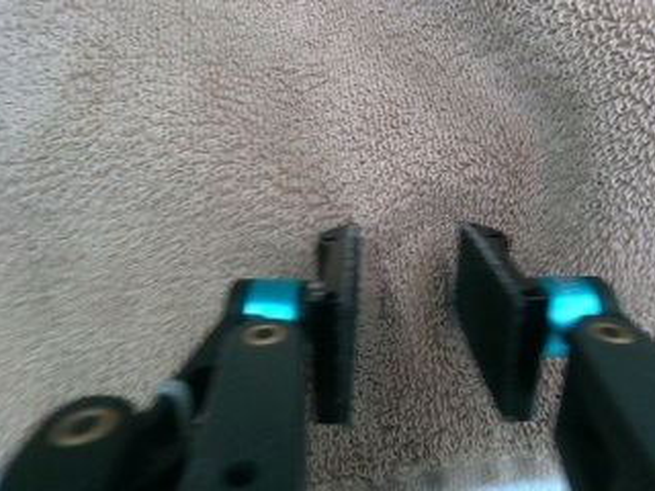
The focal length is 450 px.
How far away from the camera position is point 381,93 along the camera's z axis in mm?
151

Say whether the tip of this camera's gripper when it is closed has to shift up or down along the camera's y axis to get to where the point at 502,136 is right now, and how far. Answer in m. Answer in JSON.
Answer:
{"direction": "up", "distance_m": 0.042}

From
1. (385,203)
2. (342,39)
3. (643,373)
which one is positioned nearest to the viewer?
(643,373)

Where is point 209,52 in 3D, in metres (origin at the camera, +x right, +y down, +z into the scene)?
(-0.042, -0.070, 0.164)

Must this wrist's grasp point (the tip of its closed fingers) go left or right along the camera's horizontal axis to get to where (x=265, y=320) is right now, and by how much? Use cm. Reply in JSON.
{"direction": "left", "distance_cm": 2.8}

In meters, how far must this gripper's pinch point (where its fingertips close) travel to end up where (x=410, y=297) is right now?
0.018

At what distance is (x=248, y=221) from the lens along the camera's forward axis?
14.0cm

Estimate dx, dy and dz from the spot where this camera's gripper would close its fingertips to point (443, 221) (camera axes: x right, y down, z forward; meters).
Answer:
(0.017, -0.013, 0.019)

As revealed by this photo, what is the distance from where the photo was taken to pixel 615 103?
0.446 feet

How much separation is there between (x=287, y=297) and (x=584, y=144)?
11.3cm

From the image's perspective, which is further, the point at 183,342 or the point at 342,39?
the point at 342,39

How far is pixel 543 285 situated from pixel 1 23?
214 millimetres

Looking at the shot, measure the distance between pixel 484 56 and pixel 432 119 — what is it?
0.098 feet

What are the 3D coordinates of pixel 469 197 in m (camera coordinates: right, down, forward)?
(0.042, -0.014, 0.128)

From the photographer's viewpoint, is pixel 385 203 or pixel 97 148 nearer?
pixel 385 203

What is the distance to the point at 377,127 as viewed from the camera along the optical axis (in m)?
0.147

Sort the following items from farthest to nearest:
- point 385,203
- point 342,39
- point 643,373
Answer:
point 342,39, point 385,203, point 643,373

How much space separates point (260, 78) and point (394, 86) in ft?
0.154

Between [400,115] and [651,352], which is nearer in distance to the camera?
[651,352]

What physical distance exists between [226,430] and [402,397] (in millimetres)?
92

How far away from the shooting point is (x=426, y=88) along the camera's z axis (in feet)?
0.491

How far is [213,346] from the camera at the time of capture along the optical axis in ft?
0.246

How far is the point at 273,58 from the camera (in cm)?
16.0

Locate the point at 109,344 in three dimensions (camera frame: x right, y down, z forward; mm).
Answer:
(-72, 33, 152)

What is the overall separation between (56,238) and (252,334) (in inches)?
4.77

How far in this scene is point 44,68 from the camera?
174 mm

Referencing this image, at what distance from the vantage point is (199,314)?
138 mm
